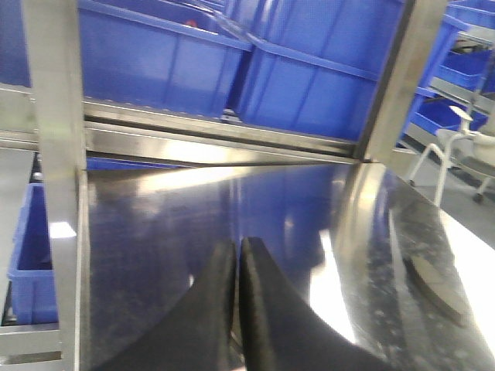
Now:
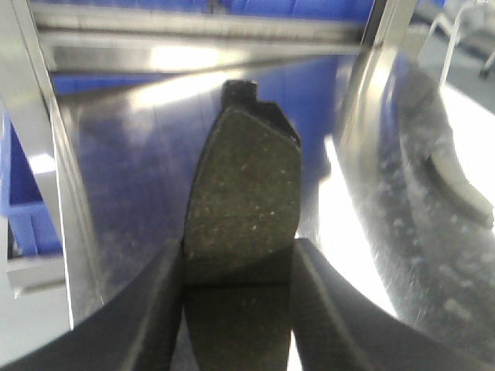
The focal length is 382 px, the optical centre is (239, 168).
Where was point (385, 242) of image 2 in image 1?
[366, 329]
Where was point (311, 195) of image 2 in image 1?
[302, 280]
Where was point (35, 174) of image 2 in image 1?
[53, 238]
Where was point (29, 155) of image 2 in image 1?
[51, 222]
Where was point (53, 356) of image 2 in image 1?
on the gripper
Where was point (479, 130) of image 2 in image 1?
[456, 240]
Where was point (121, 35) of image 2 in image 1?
[151, 130]
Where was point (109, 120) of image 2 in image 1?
[130, 197]
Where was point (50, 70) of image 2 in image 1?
[88, 151]
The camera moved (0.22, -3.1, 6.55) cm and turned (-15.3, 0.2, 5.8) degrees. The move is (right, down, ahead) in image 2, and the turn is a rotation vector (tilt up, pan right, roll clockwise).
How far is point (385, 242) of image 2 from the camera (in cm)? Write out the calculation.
In image 1: (366, 329)
Lens distortion: small
Corrected for the turn = (366, 329) rotated by (15.3, -0.2, -5.8) degrees = (366, 206)
Shift in y = 206 - 242 = -36 px
Pixels from centre = 206 - 168 = 38 px
Depth = (focal length · move down - pixels from centre · move ahead) / shift = (382 · (-3.1) - 38 · 6.55) / (-36) = (-1184.2 - 248.9) / (-36) = -1433.1 / (-36) = 39.8 cm
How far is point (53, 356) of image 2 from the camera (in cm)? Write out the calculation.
In image 1: it moves with the camera, so can't triangulate
Estimated depth ≈ 6.0 cm
